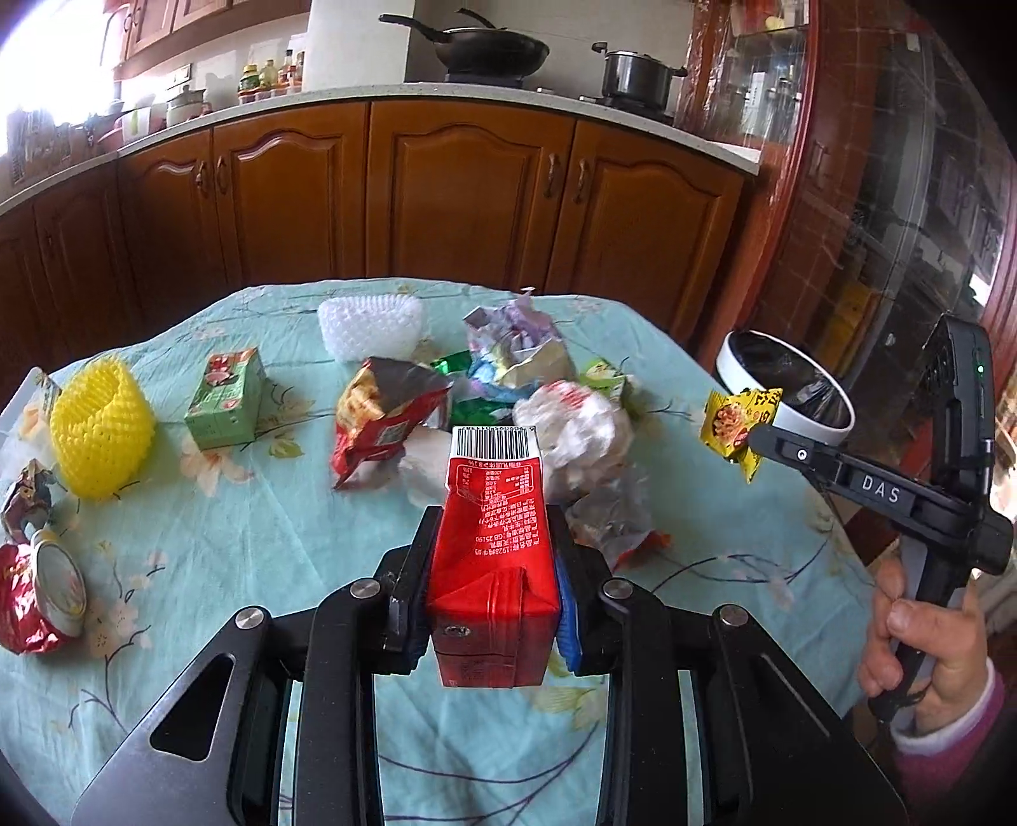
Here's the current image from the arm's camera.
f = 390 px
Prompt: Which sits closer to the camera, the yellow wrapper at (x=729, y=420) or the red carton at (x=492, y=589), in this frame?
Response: The red carton.

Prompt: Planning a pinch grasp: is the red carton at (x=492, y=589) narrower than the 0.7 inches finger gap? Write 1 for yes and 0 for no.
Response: 0

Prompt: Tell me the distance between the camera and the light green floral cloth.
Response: The depth is 7.3 inches.

